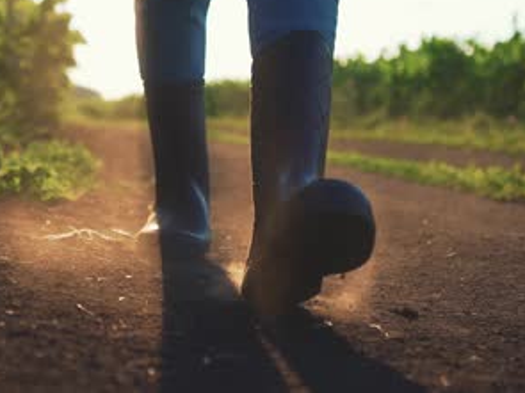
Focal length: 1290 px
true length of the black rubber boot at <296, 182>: 0.35 metres.
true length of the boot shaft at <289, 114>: 0.26 metres.
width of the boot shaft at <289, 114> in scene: 0.11 metres.
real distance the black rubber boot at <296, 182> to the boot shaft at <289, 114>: 0.10 metres.
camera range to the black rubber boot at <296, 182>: 1.70 metres.
